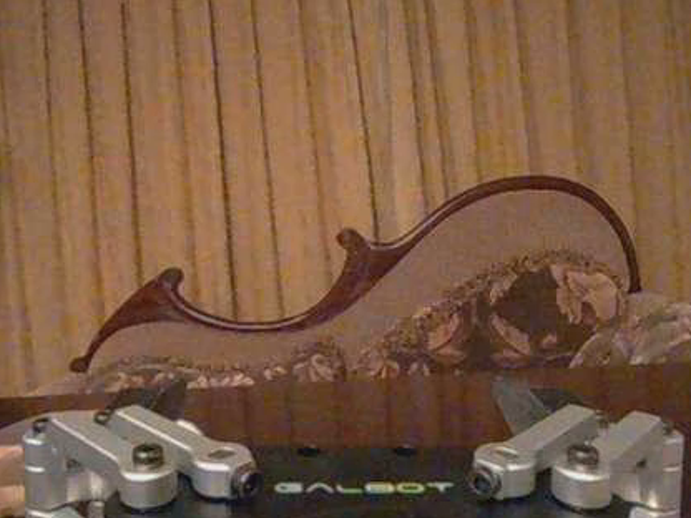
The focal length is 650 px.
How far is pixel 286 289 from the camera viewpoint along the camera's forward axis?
2525 millimetres

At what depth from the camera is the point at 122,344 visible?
6.414 feet

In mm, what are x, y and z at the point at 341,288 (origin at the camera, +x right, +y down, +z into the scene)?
(-14, 87, 1976)

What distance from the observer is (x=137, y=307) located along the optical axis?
1.990m

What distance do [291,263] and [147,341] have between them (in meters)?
0.727

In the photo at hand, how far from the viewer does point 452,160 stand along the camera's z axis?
2.425 m

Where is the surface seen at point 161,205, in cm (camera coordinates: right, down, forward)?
(-72.1, -21.3, 251.2)

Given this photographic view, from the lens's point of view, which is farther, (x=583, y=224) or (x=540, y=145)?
(x=540, y=145)

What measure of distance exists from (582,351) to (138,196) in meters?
1.770

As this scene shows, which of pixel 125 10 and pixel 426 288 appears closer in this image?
pixel 426 288

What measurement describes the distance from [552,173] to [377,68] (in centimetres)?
75.1

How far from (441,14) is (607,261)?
1137 mm

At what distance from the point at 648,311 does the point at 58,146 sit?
7.097 ft

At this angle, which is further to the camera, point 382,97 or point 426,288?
point 382,97

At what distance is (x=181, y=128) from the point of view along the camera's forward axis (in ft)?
8.144

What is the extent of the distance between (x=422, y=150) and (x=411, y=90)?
0.745 feet

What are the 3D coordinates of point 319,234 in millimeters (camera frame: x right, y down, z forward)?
(-101, -94, 2495)

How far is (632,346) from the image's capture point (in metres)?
1.302

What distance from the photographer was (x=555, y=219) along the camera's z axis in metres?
1.870

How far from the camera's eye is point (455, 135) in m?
2.421

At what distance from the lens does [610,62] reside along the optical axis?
94.27 inches
